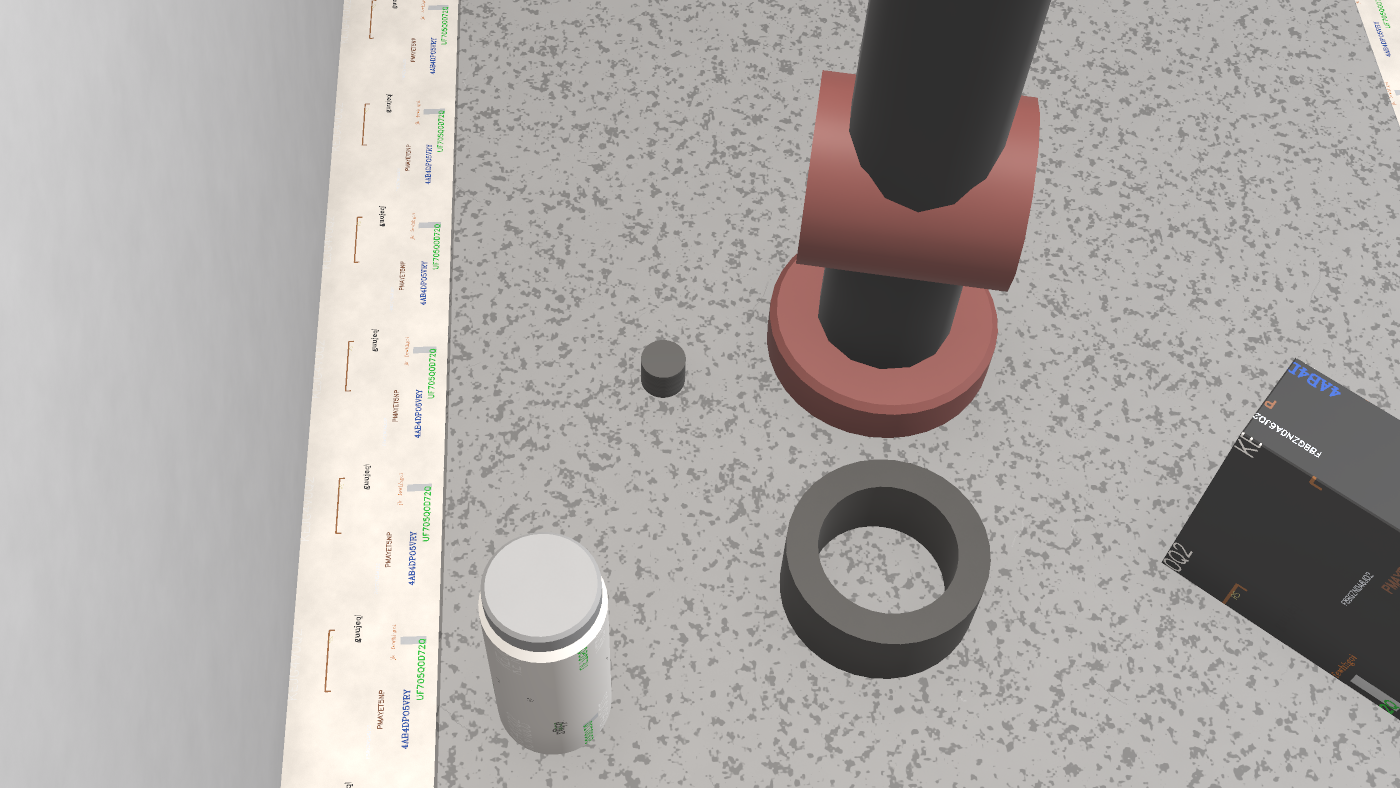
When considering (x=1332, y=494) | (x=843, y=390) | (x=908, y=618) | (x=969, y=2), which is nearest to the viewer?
(x=969, y=2)

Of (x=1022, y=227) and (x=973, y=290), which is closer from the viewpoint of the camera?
(x=1022, y=227)

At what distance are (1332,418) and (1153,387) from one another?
7.39 inches

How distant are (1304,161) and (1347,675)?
0.373 m

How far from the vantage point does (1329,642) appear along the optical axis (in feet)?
2.932

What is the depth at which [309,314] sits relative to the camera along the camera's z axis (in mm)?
2078

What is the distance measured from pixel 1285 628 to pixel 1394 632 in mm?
70

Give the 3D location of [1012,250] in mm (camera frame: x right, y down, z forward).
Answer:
(159, -73, 843)

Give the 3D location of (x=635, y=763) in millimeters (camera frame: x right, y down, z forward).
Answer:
(-34, 195, 875)

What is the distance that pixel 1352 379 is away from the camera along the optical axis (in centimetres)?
101.7

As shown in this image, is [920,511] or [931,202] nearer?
[931,202]

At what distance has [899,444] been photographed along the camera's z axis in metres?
0.983

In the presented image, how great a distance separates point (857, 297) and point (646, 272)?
0.173 metres

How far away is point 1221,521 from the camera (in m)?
0.882

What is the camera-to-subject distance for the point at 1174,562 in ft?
3.076

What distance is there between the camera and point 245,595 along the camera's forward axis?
167.2 centimetres

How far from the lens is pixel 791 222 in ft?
3.500
